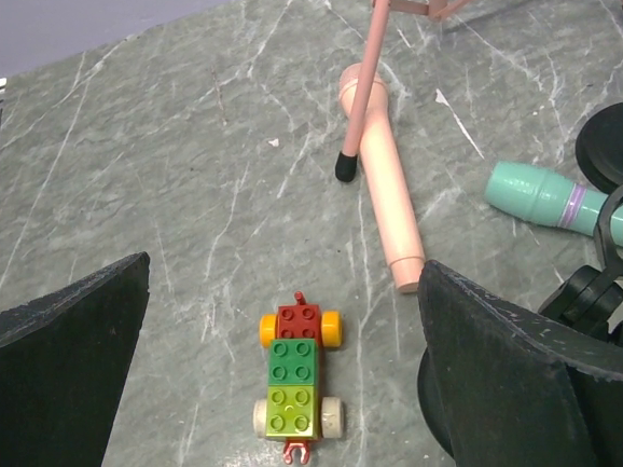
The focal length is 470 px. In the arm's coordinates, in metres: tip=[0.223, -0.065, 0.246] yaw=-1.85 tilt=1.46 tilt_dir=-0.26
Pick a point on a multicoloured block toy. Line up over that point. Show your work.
Multicoloured block toy: pixel (298, 417)
Where the gripper would land: (343, 403)
Gap right in the picture ≈ -0.027 m
Gap up in the picture ≈ -0.015 m
Picture right, in the arm's axes = (cos(yaw), sin(yaw)) = (cos(-1.85), sin(-1.85)) = (-0.276, -0.961)
Picture up, in the arm's axes = (-sin(yaw), cos(yaw)) = (0.961, -0.276)
Move = gap right × picture right + gap up × picture up = -0.027 × (-0.276, -0.961) + (-0.015) × (0.961, -0.276) = (-0.007, 0.030) m
Target = tip + move = (0.223, -0.065) + (-0.007, 0.030) = (0.216, -0.035) m
Length of the move = √((-0.007)² + 0.030²) = 0.031 m
Lined up to begin with (within 0.02 m)? 0.031 ≥ 0.02, so no
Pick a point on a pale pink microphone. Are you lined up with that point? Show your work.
Pale pink microphone: pixel (399, 235)
Where the gripper would land: (343, 403)
Gap right in the picture ≈ 0.051 m
Gap up in the picture ≈ 0.124 m
Picture right, in the arm's axes = (cos(yaw), sin(yaw)) = (cos(-1.85), sin(-1.85)) = (-0.276, -0.961)
Picture up, in the arm's axes = (-sin(yaw), cos(yaw)) = (0.961, -0.276)
Move = gap right × picture right + gap up × picture up = 0.051 × (-0.276, -0.961) + 0.124 × (0.961, -0.276) = (0.105, -0.083) m
Target = tip + move = (0.223, -0.065) + (0.105, -0.083) = (0.328, -0.148) m
Length of the move = √(0.105² + (-0.083)²) = 0.134 m
Lined up (within 0.02 m)? 0.134 ≥ 0.02, so no
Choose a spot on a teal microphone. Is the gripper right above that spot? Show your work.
Teal microphone: pixel (529, 191)
Where the gripper would land: (343, 403)
Gap right in the picture ≈ 0.155 m
Gap up in the picture ≈ 0.148 m
Picture right, in the arm's axes = (cos(yaw), sin(yaw)) = (cos(-1.85), sin(-1.85)) = (-0.276, -0.961)
Picture up, in the arm's axes = (-sin(yaw), cos(yaw)) = (0.961, -0.276)
Move = gap right × picture right + gap up × picture up = 0.155 × (-0.276, -0.961) + 0.148 × (0.961, -0.276) = (0.099, -0.190) m
Target = tip + move = (0.223, -0.065) + (0.099, -0.190) = (0.322, -0.255) m
Length of the move = √(0.099² + (-0.190)²) = 0.214 m
Lined up (within 0.02 m)? 0.214 ≥ 0.02, so no
